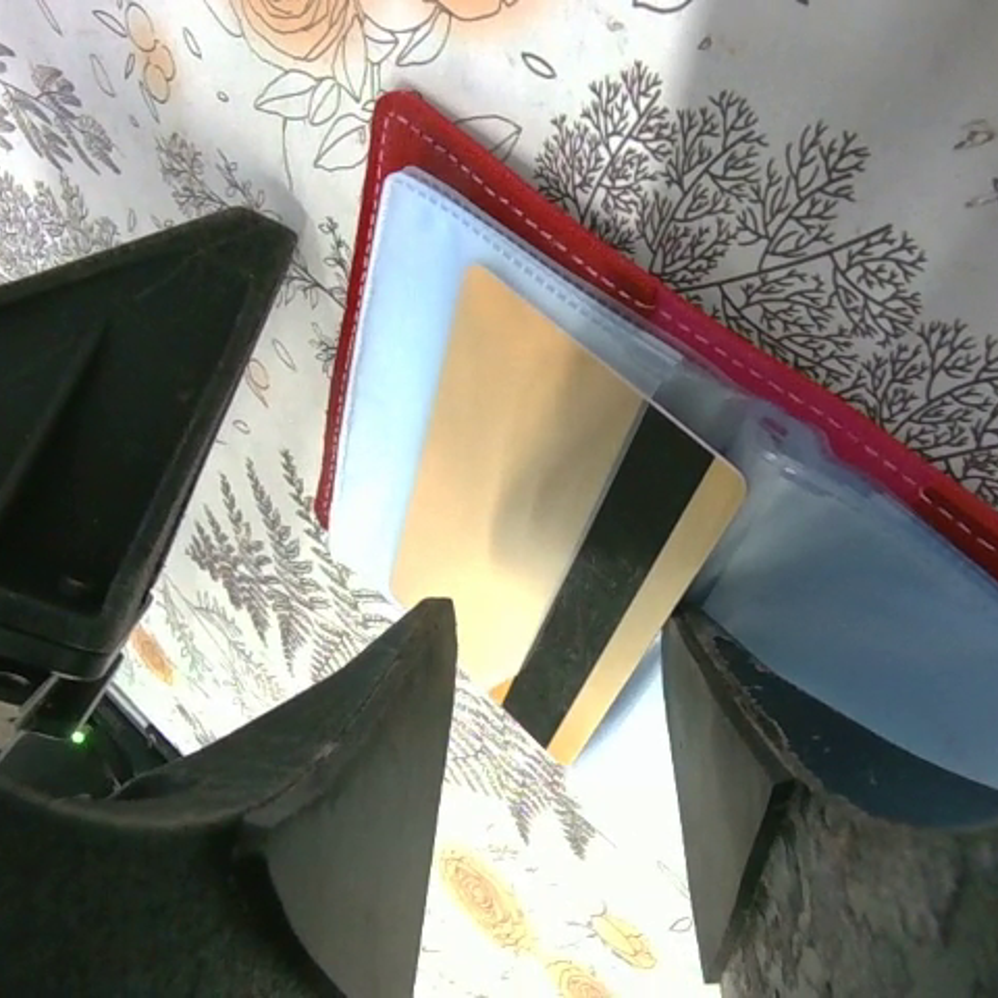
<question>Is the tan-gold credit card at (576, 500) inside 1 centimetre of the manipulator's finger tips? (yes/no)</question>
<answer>No.</answer>
